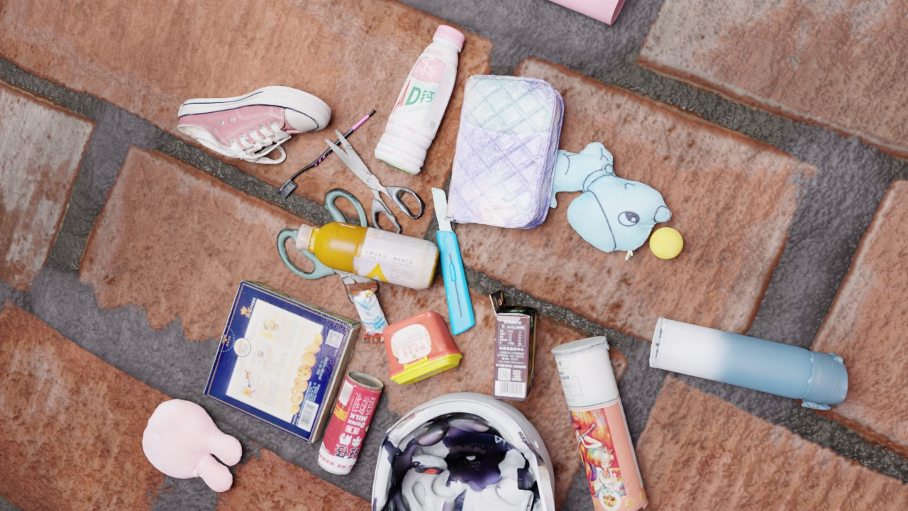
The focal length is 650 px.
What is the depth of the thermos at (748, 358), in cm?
79.1
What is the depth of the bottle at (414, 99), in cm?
87.6
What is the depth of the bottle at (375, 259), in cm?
87.8
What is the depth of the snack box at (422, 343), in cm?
87.3
